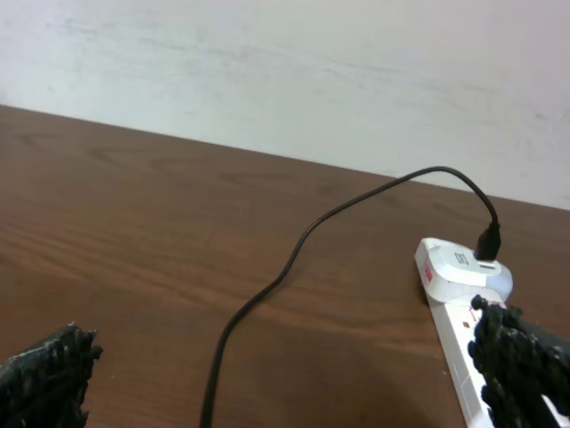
Operator: how far away is pixel (266, 295) from the camera in this shot
Robot: around 35 centimetres
Operator: Depth to pixel (162, 81), please.
Robot: around 58 centimetres
Operator: Estimate how far from the lens pixel (403, 98) is.
Robot: around 56 centimetres
